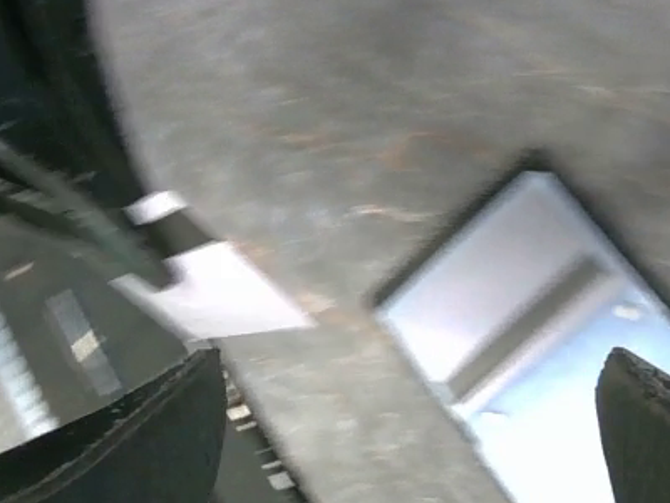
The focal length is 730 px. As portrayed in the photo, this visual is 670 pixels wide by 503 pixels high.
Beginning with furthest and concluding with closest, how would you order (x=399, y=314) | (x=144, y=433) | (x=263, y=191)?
(x=263, y=191)
(x=399, y=314)
(x=144, y=433)

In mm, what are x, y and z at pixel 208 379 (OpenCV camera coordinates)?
(-23, 24, 140)

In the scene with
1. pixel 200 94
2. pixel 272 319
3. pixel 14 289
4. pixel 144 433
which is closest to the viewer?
pixel 144 433

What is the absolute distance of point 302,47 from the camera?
0.372m

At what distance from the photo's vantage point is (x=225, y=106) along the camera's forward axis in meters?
0.394

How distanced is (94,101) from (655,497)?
0.496 feet

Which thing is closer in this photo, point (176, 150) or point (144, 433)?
point (144, 433)

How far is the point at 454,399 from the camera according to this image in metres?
0.305

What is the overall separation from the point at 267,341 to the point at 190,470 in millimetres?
240

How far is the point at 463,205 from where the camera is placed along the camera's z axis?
1.053 feet

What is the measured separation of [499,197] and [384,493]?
145mm

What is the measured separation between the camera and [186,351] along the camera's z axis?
0.393 m

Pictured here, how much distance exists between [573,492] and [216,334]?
155mm

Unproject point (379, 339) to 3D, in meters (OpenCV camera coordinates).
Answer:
(0.022, 0.041, 0.336)

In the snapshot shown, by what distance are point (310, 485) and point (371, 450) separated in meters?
0.038

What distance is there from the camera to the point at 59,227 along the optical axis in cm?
20.7

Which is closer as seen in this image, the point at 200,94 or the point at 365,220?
the point at 365,220

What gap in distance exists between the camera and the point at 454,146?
32.5 cm

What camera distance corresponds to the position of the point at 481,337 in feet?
0.988

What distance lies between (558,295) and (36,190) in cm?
19.3

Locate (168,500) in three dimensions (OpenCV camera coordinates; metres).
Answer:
(-0.026, 0.040, 0.118)

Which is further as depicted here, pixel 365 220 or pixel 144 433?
pixel 365 220

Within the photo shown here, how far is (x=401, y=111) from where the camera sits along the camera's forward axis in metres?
0.341
